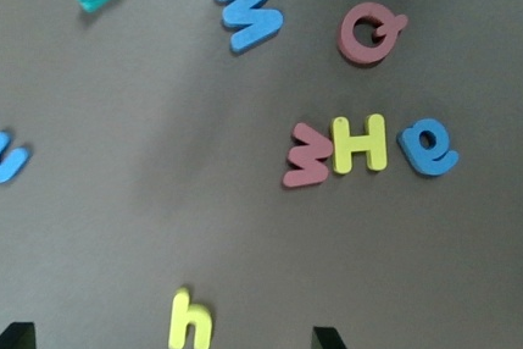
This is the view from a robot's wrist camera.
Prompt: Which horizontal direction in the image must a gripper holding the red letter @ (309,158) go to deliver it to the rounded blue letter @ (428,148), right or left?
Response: right

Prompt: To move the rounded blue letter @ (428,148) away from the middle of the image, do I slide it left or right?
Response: right

